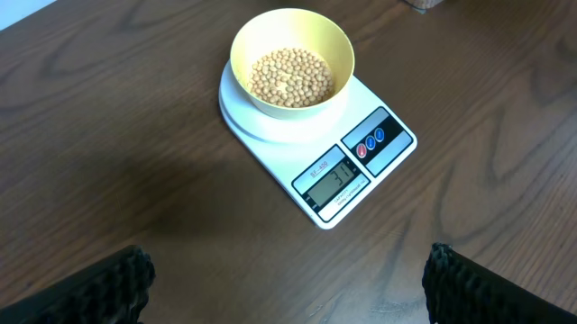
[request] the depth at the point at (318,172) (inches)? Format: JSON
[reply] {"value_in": 12.0}
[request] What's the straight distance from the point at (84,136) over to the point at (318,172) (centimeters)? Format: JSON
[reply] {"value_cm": 26.9}
